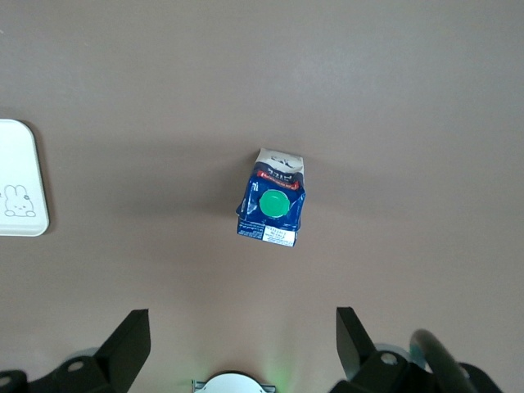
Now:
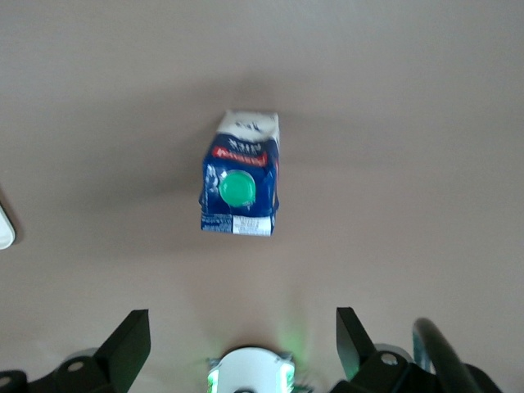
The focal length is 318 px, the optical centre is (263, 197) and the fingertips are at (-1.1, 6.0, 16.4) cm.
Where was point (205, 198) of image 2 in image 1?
[245, 208]
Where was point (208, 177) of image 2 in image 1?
[252, 190]
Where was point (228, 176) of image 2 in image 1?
[268, 193]
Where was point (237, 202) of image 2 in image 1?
[273, 214]
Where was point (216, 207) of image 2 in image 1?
[254, 216]
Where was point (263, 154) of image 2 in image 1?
[294, 182]
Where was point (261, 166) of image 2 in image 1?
[294, 190]
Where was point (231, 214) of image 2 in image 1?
[264, 224]
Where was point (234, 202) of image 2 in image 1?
[270, 213]
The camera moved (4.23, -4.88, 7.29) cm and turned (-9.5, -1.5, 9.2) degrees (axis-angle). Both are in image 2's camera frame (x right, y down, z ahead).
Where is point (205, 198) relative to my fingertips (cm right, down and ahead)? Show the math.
Same point in image 1: (245, 208)
Lens distortion: small
With the camera's turn undone = (245, 208) rotated by (9.5, 1.5, -9.2) degrees = (251, 157)
Disparity in x = 251 - 205 = 46 px
Pixels from centre = 251 - 263 = -12 px
Depth = (focal length * move right - pixels from centre * move ahead) / disparity = (318 * 4.23 - (-12) * 7.29) / 46 = (1345.14 - (-87.48)) / 46 = 1432.62 / 46 = 31.1 cm
Right of the camera = (x - centre x) * depth / focal length = (205 - 263) * 31.1 / 318 = -5.7 cm
Down from the camera = (y - centre y) * depth / focal length = (198 - 197) * 31.1 / 318 = 0.1 cm
Offset = (right, down, depth) - fingertips = (-5.7, 0.1, 31.1) - (-1.1, 6.0, 16.4) = (-4.6, -5.9, 14.7) cm
Is that point where the fingertips would close? no
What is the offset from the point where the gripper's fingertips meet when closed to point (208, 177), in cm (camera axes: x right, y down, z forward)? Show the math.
Same point in image 1: (252, 190)
Lens distortion: small
With the camera's turn undone = (252, 190) rotated by (9.5, 1.5, -9.2) degrees = (255, 138)
Disparity in x = 255 - 208 = 47 px
Pixels from centre = 255 - 263 = -8 px
Depth = (focal length * move right - pixels from centre * move ahead) / disparity = (318 * 4.23 - (-8) * 7.29) / 47 = (1345.14 - (-58.32)) / 47 = 1403.46 / 47 = 29.9 cm
Right of the camera = (x - centre x) * depth / focal length = (208 - 263) * 29.9 / 318 = -5.2 cm
Down from the camera = (y - centre y) * depth / focal length = (177 - 197) * 29.9 / 318 = -1.9 cm
Offset = (right, down, depth) - fingertips = (-5.2, -1.9, 29.9) - (-1.1, 6.0, 16.4) = (-4.1, -7.9, 13.5) cm
Is that point where the fingertips would close? no
